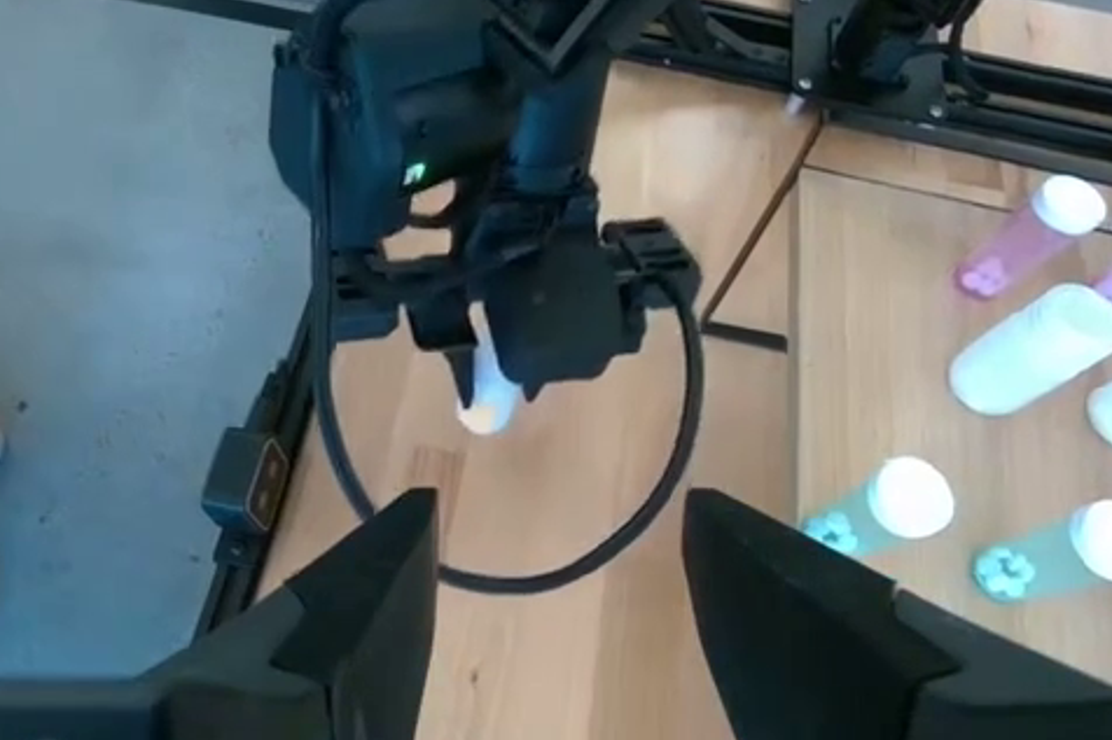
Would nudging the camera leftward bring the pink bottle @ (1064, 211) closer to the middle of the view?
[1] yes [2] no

2

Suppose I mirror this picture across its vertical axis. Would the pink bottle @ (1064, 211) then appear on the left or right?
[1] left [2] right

1

